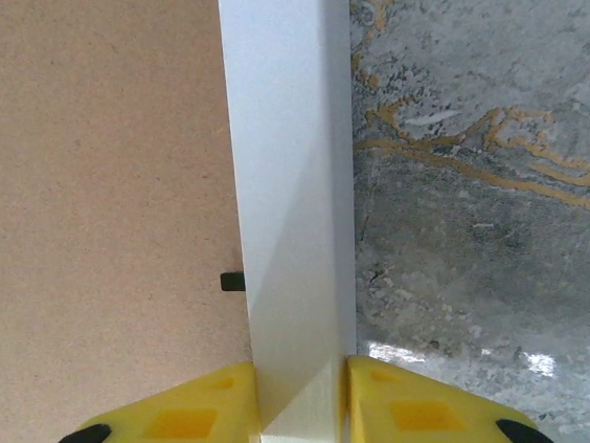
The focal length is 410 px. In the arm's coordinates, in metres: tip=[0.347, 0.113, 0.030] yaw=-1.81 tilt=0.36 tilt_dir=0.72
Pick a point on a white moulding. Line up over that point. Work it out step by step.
White moulding: pixel (284, 21)
Where the gripper would land: (303, 378)
Offset right in the picture ≈ 0.001 m
Offset up in the picture ≈ 0.073 m
Picture right, in the arm's axes = (cos(yaw), sin(yaw)) = (cos(-1.81), sin(-1.81)) = (-0.237, -0.972)
Picture up, in the arm's axes = (-sin(yaw), cos(yaw)) = (0.972, -0.237)
Move = offset right * picture right + offset up * picture up = 0.001 * (-0.237, -0.972) + 0.073 * (0.972, -0.237) = (0.071, -0.018) m
Target = tip + move = (0.347, 0.113) + (0.071, -0.018) = (0.418, 0.095) m
Length of the move = sqrt(0.071^2 + (-0.018)^2) = 0.073 m
Lined up before the move (within 0.02 m)? 0.073 >= 0.02, so no
